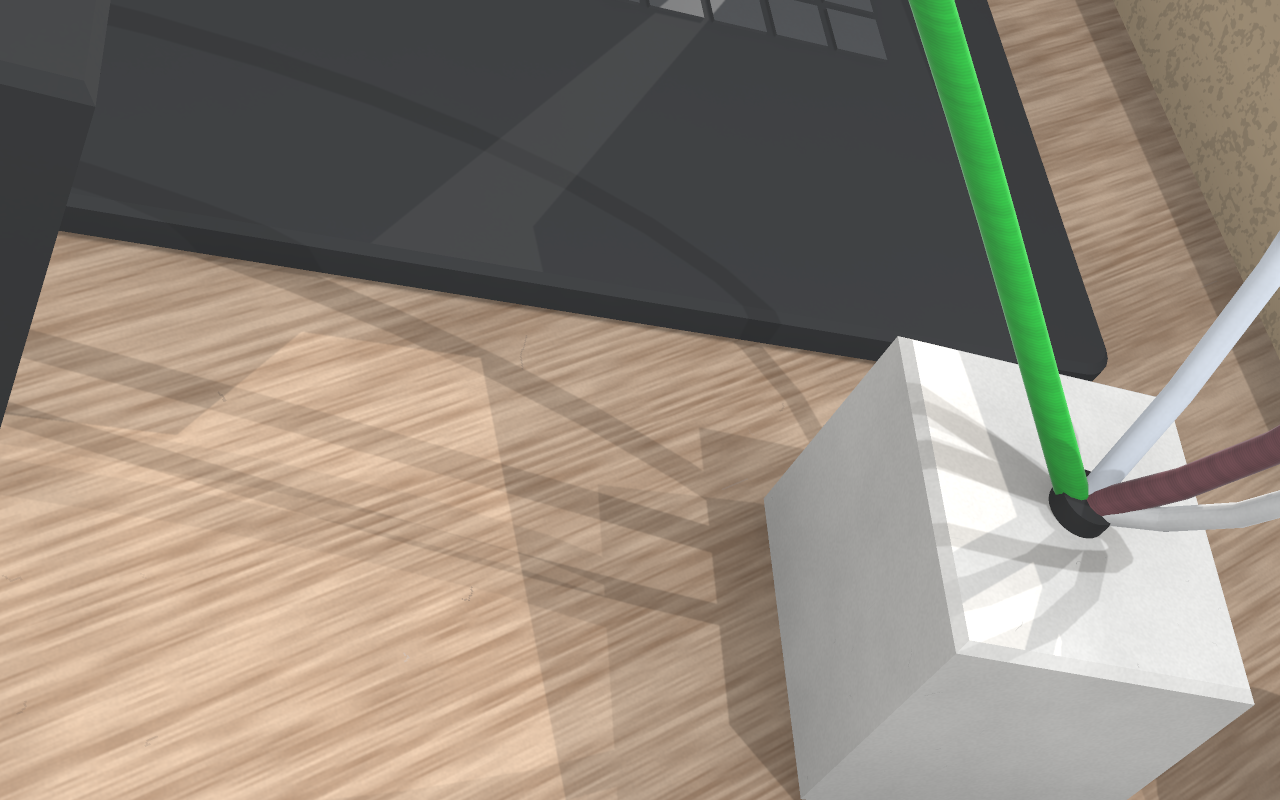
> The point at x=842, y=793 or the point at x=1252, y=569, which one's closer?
the point at x=842, y=793
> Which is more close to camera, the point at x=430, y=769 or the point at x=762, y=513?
the point at x=430, y=769
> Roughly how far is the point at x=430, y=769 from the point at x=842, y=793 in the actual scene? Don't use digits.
nine centimetres
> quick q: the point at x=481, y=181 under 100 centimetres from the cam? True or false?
true
